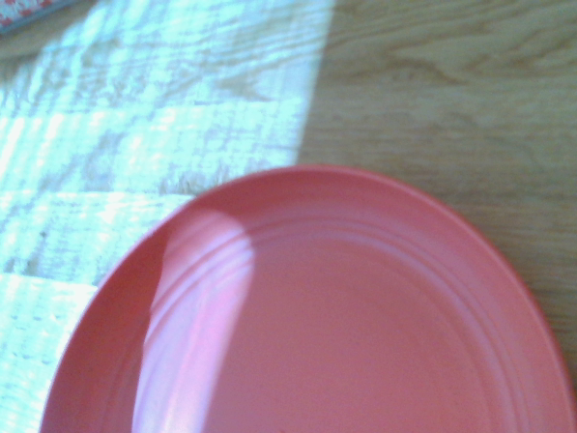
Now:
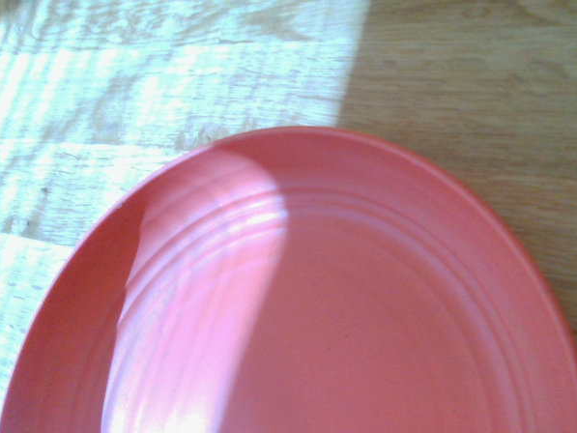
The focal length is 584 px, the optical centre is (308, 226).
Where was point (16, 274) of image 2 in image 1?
[18, 308]
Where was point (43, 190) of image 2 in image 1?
[41, 234]
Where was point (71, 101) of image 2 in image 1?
[65, 157]
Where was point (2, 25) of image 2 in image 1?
[0, 92]
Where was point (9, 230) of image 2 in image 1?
[11, 270]
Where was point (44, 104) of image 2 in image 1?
[41, 160]
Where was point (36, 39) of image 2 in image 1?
[31, 104]
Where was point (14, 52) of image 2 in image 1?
[11, 116]
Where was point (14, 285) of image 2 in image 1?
[16, 318]
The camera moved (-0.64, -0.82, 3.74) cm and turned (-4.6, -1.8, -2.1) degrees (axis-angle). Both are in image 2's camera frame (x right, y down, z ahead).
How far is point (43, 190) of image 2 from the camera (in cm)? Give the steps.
Match in image 1: (41, 234)
Lens distortion: small
Without the rotation = (41, 234) rotated by (4.6, 1.8, 2.1) degrees = (63, 178)
Shift in x = 63 - 43 = 20 px
Pixels from centre = 63 - 308 = -245 px
Depth = (focal length * move right - pixels from centre * move ahead) / shift = (584 * (-0.64) - (-245) * 3.74) / 20 = (-373.76 - (-916.3)) / 20 = 542.54 / 20 = 27.1 cm
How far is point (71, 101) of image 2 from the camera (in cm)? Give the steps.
Match in image 1: (65, 157)
Lens distortion: small
Without the rotation = (65, 157) rotated by (4.6, 1.8, 2.1) degrees = (87, 101)
Shift in x = 87 - 71 = 16 px
Pixels from centre = 87 - 308 = -221 px
Depth = (focal length * move right - pixels from centre * move ahead) / shift = (584 * (-0.64) - (-221) * 3.74) / 16 = (-373.76 - (-826.54)) / 16 = 452.78 / 16 = 28.3 cm
